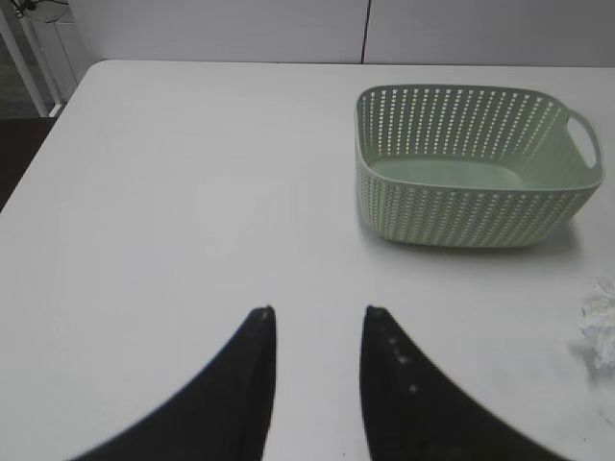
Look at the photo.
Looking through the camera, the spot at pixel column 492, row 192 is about 39.5 cm away.
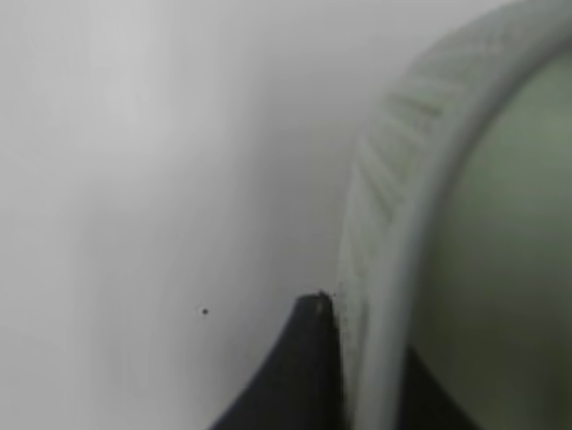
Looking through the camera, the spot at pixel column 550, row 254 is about 19.0 cm away.
